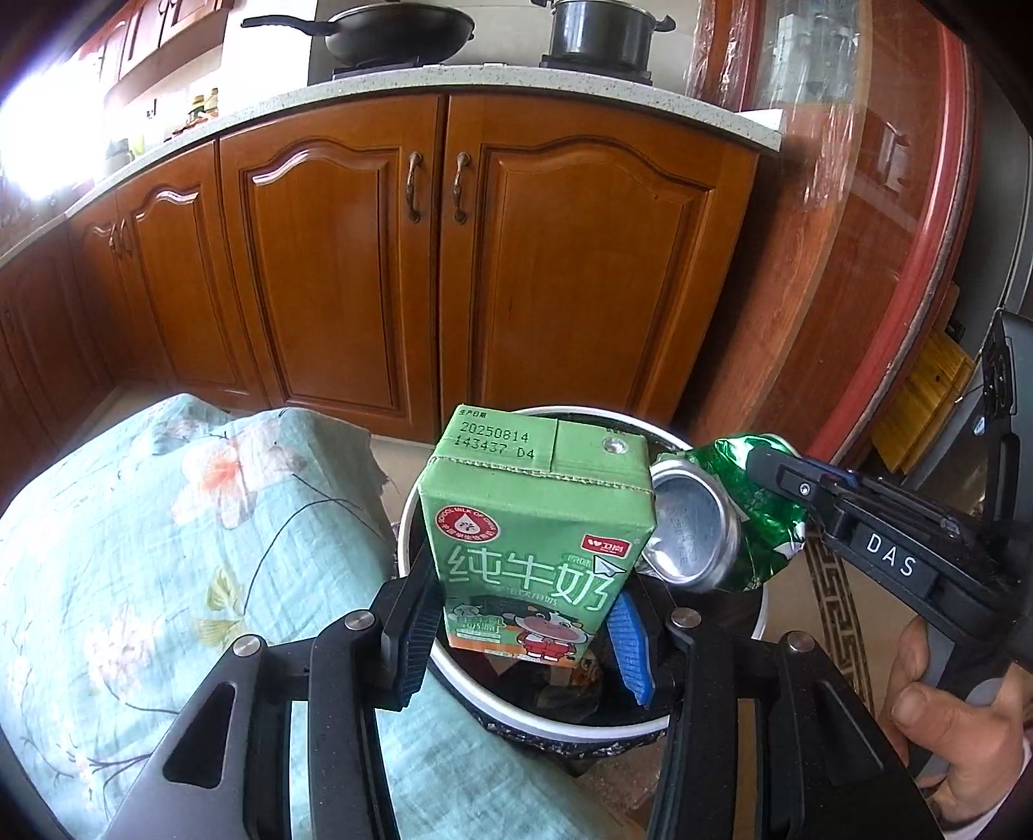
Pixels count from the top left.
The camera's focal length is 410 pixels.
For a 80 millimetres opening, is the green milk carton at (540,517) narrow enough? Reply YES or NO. YES.
